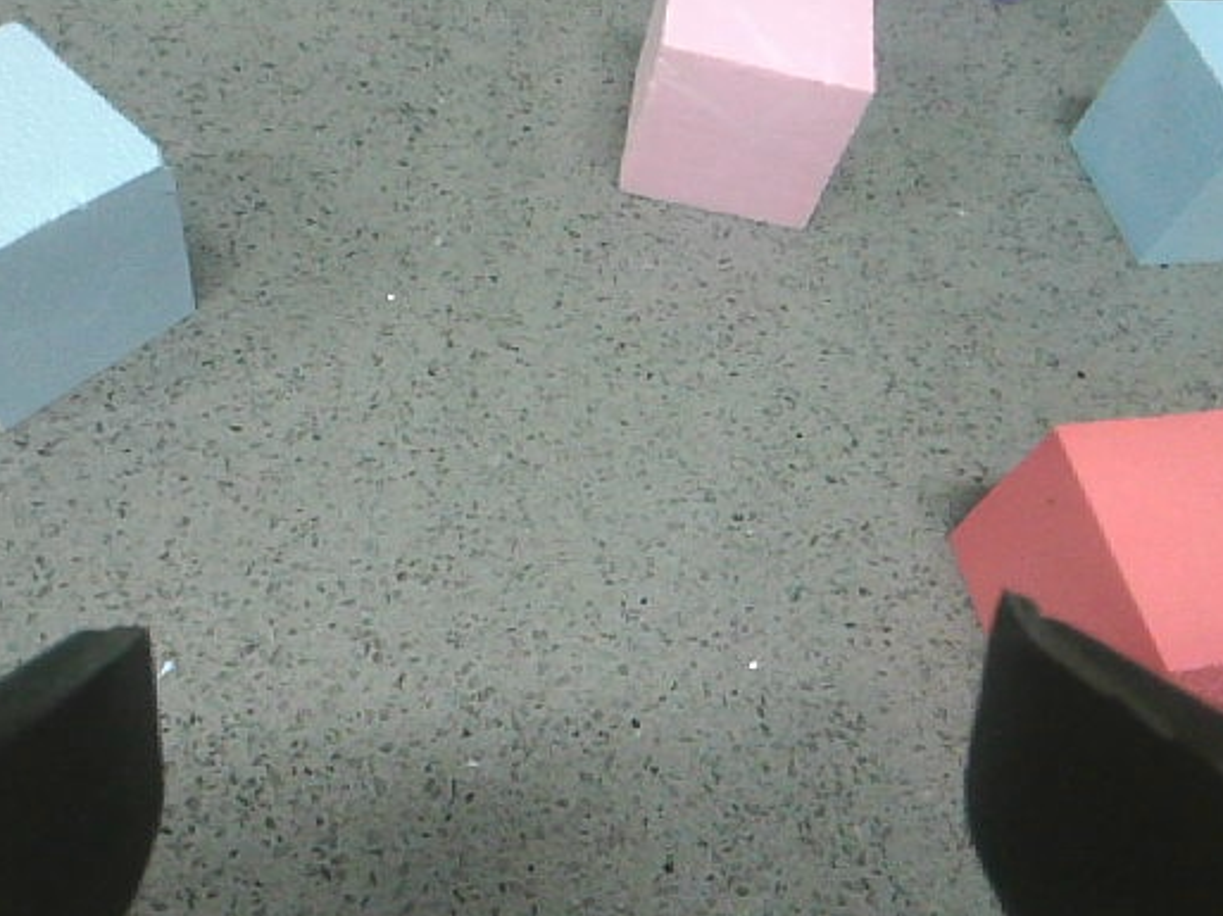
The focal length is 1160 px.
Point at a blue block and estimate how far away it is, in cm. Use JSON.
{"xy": [1200, 141], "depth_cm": 36.7}
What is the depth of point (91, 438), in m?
0.301
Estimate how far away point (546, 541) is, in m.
0.306
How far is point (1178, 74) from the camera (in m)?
0.372
